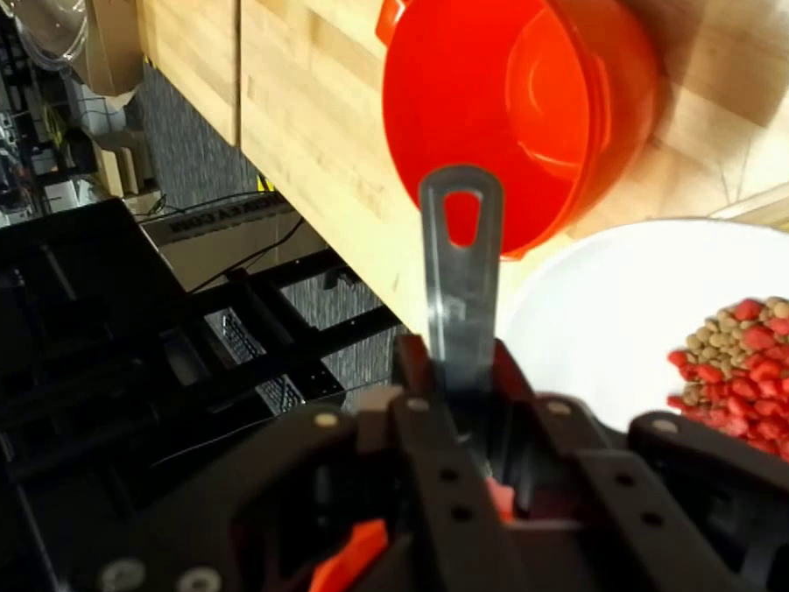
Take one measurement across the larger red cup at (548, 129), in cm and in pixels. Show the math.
True size ≈ 13.7 cm
Endpoints: (385, 129), (651, 129)
Size in the image = 651 − 385 = 266 px
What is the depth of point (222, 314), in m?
1.575
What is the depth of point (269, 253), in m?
1.822
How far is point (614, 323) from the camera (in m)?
0.239
